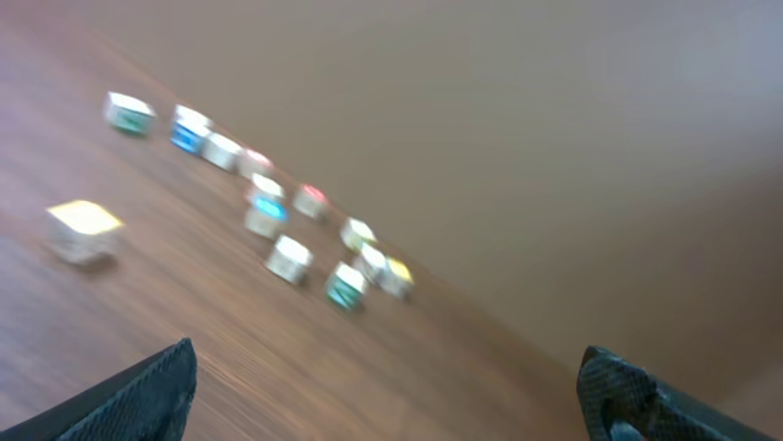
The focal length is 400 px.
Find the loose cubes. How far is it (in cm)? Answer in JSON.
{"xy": [290, 256], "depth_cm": 41.3}
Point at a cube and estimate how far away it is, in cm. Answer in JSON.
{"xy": [83, 229], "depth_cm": 28.6}
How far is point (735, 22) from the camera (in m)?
0.483
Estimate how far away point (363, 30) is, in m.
0.564
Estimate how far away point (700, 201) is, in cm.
55.0
